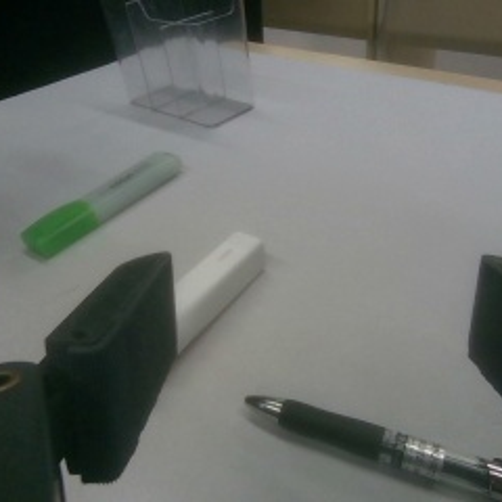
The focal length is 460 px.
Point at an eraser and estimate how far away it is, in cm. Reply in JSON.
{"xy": [218, 285], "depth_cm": 21.4}
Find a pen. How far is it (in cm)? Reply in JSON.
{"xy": [383, 440], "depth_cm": 16.0}
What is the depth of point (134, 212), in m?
0.306
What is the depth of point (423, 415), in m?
0.177
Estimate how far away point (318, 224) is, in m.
0.280
